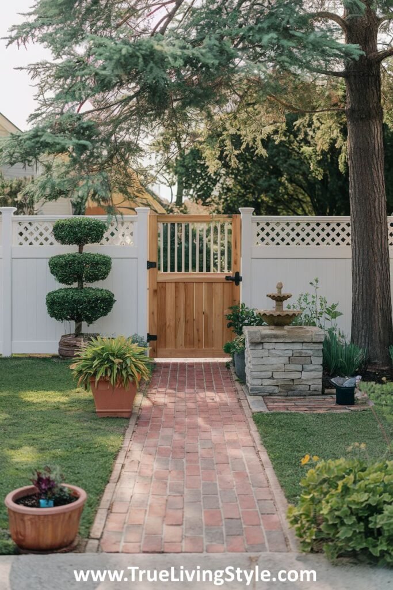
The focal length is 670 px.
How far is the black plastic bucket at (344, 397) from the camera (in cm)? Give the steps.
Edge pixels: (335, 396), (354, 396)
Physical size ≈ 19.0 cm
Apparent size = 354 - 335 = 19 px
Depth = focal length · physical size / apparent size = 670 · 19.0 / 19 = 670.0 cm
